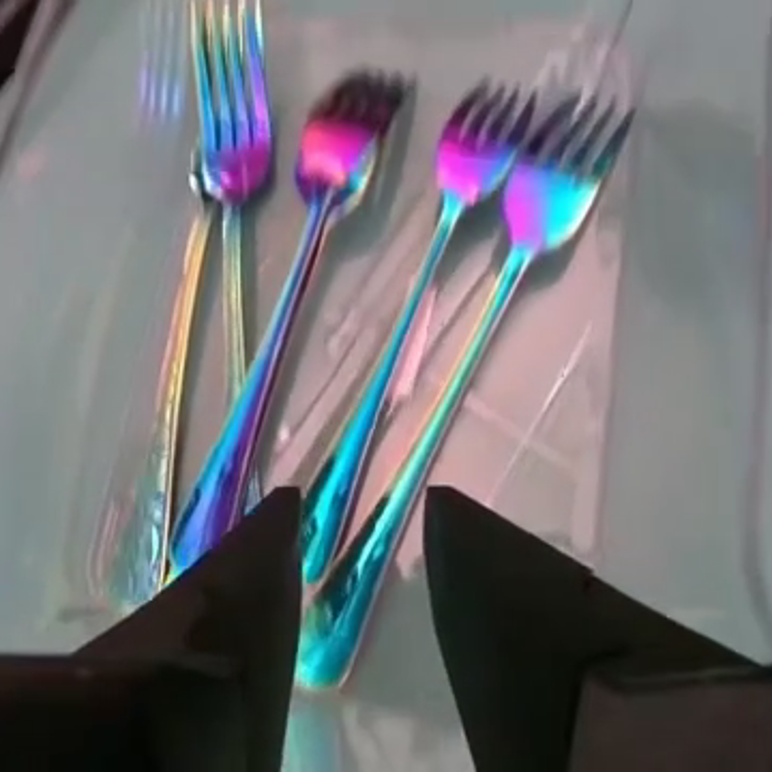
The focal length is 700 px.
1. Please say if the iridescent forks seen at 284,320 is on the left or right of the tool.
left
2. What forward distance along the gripper's pointing direction separates the fingertips from the iridescent forks seen at 284,320 in cm?
11.4
3. Need the vertical delta between the gripper's pointing axis and the iridescent forks seen at 284,320 in tool coordinates. Report lengths in cm. Count up as positive.
0.3
